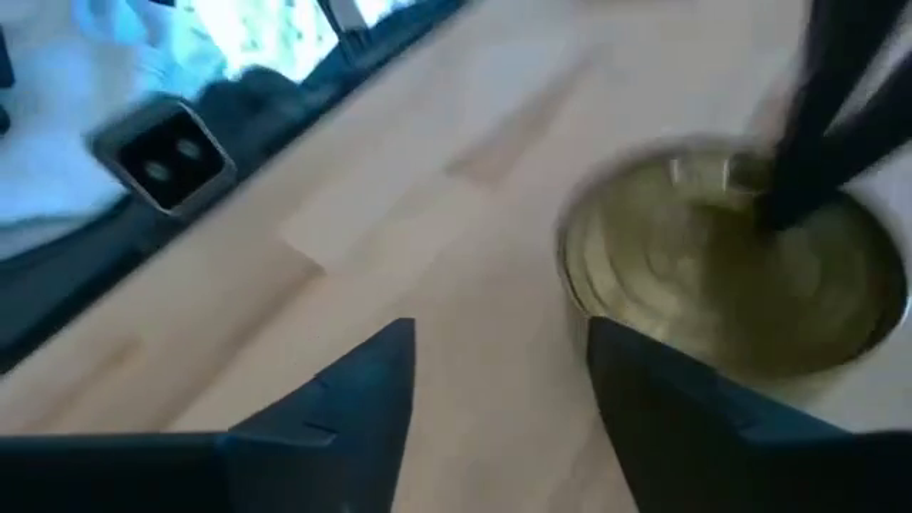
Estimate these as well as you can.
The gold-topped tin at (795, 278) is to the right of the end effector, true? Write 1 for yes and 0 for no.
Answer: 1
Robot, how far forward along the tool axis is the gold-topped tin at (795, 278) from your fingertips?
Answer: roughly 3.6 cm
